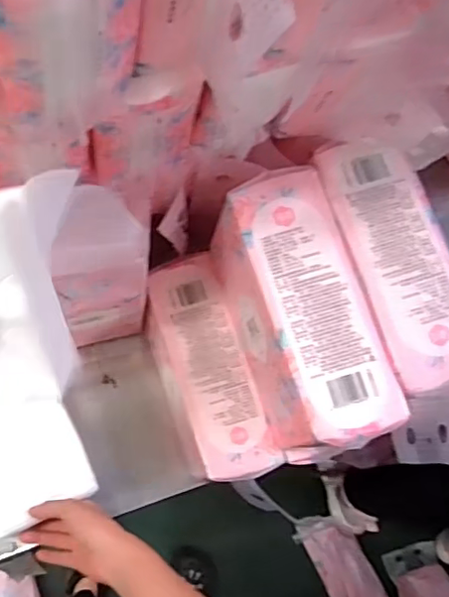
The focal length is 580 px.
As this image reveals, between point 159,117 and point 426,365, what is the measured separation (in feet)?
1.018

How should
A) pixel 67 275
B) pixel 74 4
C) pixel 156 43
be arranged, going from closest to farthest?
pixel 74 4
pixel 156 43
pixel 67 275

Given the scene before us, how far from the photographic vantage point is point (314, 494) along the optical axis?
4.424ft

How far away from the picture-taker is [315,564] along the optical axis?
4.346ft

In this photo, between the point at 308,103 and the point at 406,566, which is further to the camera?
the point at 406,566

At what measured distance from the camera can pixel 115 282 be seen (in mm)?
556

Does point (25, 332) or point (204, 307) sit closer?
point (25, 332)

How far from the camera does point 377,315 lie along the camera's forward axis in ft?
1.798

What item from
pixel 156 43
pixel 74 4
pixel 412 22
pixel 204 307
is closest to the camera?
pixel 74 4

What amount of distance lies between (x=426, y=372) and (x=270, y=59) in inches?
11.42

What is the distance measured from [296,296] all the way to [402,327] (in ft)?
0.322

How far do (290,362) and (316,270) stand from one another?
0.288 ft

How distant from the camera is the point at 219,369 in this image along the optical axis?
0.630 meters

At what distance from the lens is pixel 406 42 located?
0.490m

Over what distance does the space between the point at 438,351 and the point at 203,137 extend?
277 mm

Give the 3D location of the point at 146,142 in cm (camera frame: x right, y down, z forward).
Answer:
(-6.4, -11.8, 46.1)

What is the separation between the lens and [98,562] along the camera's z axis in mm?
521

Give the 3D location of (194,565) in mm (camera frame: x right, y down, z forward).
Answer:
(-69, 598, 1221)

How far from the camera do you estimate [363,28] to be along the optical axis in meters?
0.453

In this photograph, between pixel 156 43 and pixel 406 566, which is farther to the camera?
pixel 406 566

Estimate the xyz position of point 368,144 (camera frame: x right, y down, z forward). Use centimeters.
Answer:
(12.1, -13.2, 56.7)

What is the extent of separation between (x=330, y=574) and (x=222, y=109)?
1179mm

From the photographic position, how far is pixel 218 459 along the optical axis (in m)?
0.605
